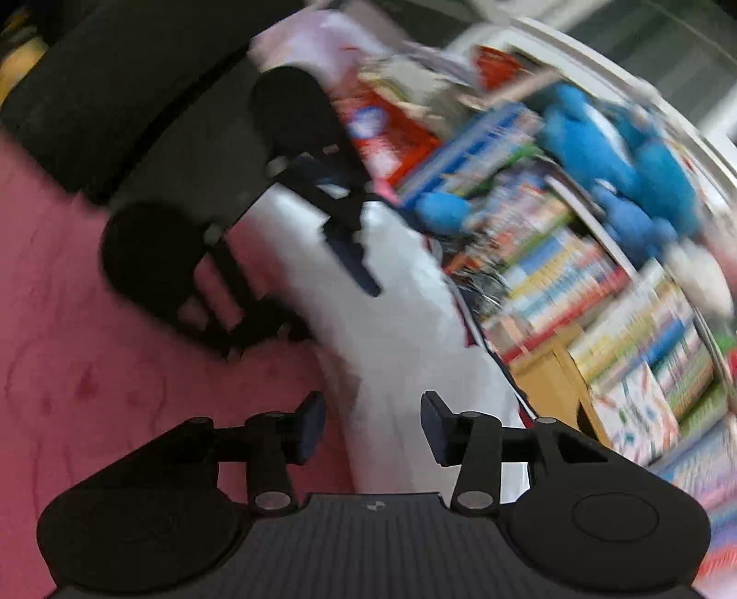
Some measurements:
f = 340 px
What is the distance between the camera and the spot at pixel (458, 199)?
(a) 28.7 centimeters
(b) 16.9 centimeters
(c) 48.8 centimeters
(c)
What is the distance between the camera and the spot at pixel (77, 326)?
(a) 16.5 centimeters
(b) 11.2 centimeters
(b)
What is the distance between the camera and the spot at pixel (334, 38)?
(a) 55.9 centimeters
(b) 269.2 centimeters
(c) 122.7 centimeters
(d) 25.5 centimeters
(a)
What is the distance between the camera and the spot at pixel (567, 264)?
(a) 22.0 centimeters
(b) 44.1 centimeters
(b)
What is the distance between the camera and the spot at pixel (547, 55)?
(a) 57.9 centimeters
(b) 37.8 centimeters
(a)
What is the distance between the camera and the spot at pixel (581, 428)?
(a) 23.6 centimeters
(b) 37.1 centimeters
(b)
